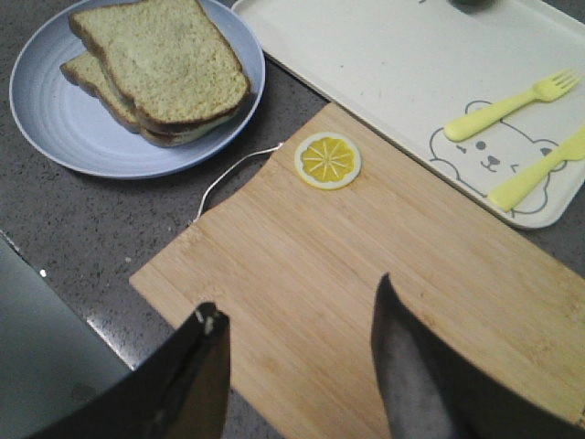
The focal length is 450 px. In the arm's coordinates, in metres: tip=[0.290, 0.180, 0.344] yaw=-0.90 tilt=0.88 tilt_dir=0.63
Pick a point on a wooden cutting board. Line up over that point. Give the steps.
Wooden cutting board: at (291, 256)
Going straight down, the gripper lands at: (286, 418)
Gap right in the picture ≈ 0.005 m
Gap up in the picture ≈ 0.114 m
Picture right, in the arm's axes = (cos(yaw), sin(yaw)) = (cos(-0.90), sin(-0.90)) = (0.622, -0.783)
Picture up, in the arm's axes = (-sin(yaw), cos(yaw)) = (0.783, 0.622)
Move = gap right · picture right + gap up · picture up = 0.005 · (0.622, -0.783) + 0.114 · (0.783, 0.622) = (0.092, 0.067) m
New position = tip + move = (0.290, 0.180) + (0.092, 0.067) = (0.382, 0.247) m
Distance to move = √(0.092² + 0.067²) = 0.114 m
Already lined up (within 0.02 m)? 0.114 ≥ 0.02, so no
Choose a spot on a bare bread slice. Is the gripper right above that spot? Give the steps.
Bare bread slice: at (171, 64)
Going straight down, the gripper lands at: (286, 418)
Gap right in the picture ≈ -0.096 m
Gap up in the picture ≈ 0.272 m
Picture right, in the arm's axes = (cos(yaw), sin(yaw)) = (cos(-0.90), sin(-0.90)) = (0.622, -0.783)
Picture up, in the arm's axes = (-sin(yaw), cos(yaw)) = (0.783, 0.622)
Move = gap right · picture right + gap up · picture up = -0.096 · (0.622, -0.783) + 0.272 · (0.783, 0.622) = (0.153, 0.244) m
New position = tip + move = (0.290, 0.180) + (0.153, 0.244) = (0.443, 0.424) m
Distance to move = √(0.153² + 0.244²) = 0.288 m
Lined up (within 0.02 m)? 0.288 ≥ 0.02, so no
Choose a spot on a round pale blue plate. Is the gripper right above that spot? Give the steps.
Round pale blue plate: at (66, 123)
Going straight down, the gripper lands at: (286, 418)
Gap right in the picture ≈ -0.200 m
Gap up in the picture ≈ 0.251 m
Picture right, in the arm's axes = (cos(yaw), sin(yaw)) = (cos(-0.90), sin(-0.90)) = (0.622, -0.783)
Picture up, in the arm's axes = (-sin(yaw), cos(yaw)) = (0.783, 0.622)
Move = gap right · picture right + gap up · picture up = -0.200 · (0.622, -0.783) + 0.251 · (0.783, 0.622) = (0.072, 0.313) m
New position = tip + move = (0.290, 0.180) + (0.072, 0.313) = (0.362, 0.493) m
Distance to move = √(0.072² + 0.313²) = 0.321 m
Lined up (within 0.02 m)? 0.321 ≥ 0.02, so no
